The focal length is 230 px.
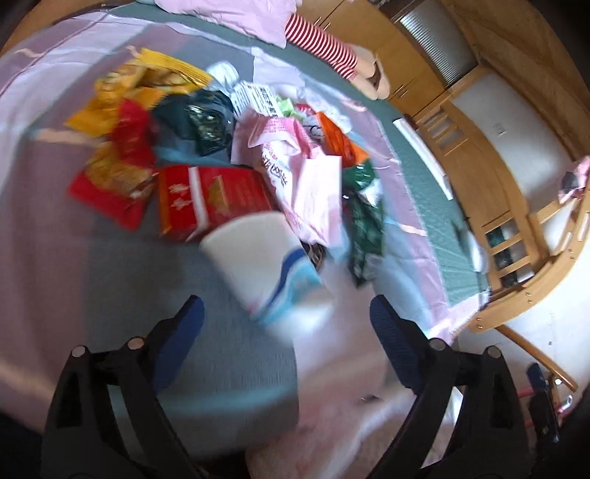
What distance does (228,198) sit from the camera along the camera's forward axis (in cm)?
16.1

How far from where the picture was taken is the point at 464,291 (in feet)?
1.710

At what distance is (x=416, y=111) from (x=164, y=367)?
2027 mm

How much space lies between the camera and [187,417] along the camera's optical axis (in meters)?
0.103

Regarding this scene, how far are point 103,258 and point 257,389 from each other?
0.141 meters

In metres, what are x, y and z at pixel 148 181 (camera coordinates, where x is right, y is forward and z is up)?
(-0.101, 0.142, 0.041)

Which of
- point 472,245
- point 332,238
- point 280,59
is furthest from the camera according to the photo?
point 472,245

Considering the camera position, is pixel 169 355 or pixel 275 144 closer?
pixel 169 355

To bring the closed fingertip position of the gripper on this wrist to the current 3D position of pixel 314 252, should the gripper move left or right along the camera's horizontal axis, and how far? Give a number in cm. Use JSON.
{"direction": "right", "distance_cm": 2.7}

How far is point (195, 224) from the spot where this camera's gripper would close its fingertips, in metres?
0.073

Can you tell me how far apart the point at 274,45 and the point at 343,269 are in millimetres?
733

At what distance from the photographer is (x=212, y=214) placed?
14.8cm

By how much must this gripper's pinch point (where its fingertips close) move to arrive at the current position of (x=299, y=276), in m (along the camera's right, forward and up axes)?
(0.009, 0.008, 0.011)

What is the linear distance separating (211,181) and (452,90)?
1993 millimetres

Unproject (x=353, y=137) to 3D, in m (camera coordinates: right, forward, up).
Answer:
(0.146, 0.442, 0.216)

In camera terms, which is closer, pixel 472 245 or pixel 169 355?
pixel 169 355

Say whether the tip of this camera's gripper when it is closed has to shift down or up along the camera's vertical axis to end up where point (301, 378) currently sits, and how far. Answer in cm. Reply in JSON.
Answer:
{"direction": "down", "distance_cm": 7.9}

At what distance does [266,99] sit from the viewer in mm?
223

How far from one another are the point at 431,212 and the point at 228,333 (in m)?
0.666

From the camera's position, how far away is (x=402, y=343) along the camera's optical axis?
0.230 ft

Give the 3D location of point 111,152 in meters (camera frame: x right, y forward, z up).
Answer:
(-0.127, 0.121, 0.062)

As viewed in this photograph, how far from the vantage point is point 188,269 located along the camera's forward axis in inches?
5.84

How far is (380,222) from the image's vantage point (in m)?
0.219

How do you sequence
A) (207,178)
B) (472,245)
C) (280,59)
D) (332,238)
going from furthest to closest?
(472,245) > (280,59) > (332,238) > (207,178)

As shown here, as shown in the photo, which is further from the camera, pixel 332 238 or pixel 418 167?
pixel 418 167

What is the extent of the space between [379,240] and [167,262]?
0.200m

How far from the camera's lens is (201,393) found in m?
0.115
